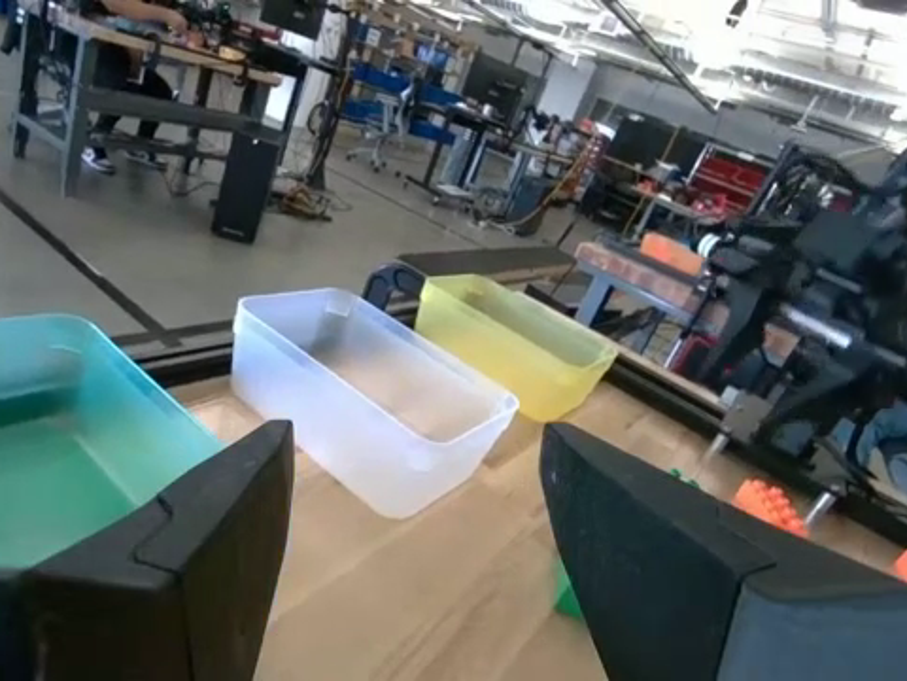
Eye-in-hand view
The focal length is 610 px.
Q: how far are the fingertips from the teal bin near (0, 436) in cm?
That's about 30.6 cm.

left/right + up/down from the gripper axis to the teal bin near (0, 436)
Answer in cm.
The gripper should go 21.2 cm to the left and 10.2 cm down.

